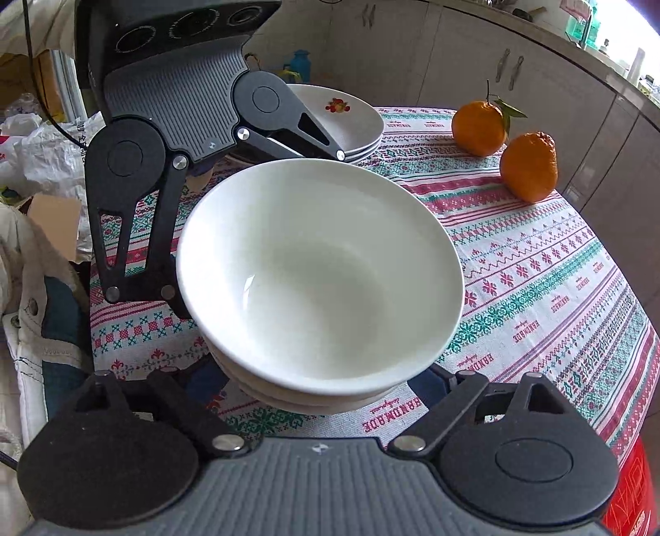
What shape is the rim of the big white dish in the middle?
Round
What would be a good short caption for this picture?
Robot gripper at a kitchen table
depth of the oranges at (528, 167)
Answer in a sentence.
I'd estimate 28.4 cm.
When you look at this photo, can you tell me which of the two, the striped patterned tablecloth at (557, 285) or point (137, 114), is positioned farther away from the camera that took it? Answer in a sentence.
I'd go with the striped patterned tablecloth at (557, 285).
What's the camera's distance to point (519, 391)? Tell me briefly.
Looks like 7.3 cm.
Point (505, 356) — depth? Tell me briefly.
19.9 cm.
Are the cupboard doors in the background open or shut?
The cupboard doors are shut.
